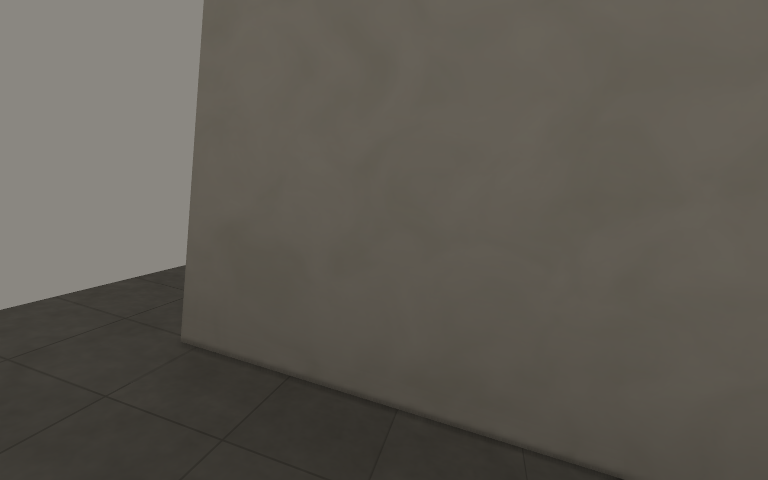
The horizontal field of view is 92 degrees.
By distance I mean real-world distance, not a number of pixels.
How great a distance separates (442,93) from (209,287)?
4.343 feet

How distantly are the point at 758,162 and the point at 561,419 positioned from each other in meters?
1.054

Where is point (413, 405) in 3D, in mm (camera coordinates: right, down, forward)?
(122, 682, 1521)

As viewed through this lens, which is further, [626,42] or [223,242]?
[223,242]

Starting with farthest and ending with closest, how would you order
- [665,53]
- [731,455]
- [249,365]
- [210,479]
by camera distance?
[249,365] → [731,455] → [665,53] → [210,479]

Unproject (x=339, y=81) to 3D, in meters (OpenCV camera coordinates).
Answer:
(-0.173, -0.616, 1.435)

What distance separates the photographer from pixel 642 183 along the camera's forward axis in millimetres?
1213

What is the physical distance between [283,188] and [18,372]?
47.61 inches

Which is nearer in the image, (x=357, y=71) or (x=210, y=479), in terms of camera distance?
(x=210, y=479)

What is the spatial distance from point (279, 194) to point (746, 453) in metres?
1.910

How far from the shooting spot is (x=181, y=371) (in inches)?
61.56

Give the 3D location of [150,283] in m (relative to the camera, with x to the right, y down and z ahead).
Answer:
(-1.559, 0.290, 2.465)

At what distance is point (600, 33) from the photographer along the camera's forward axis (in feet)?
3.910

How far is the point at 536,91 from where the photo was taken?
4.136 feet

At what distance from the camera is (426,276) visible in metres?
1.440

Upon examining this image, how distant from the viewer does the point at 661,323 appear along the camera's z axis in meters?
1.249

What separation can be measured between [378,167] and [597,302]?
3.046 feet

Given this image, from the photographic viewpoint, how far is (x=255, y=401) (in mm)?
1448

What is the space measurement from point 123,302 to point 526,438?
7.214 feet

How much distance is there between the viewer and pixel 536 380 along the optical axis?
4.526 ft

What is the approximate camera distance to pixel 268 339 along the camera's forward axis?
1666 mm

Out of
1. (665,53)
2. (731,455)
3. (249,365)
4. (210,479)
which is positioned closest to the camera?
(210,479)

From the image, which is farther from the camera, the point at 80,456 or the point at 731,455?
the point at 731,455
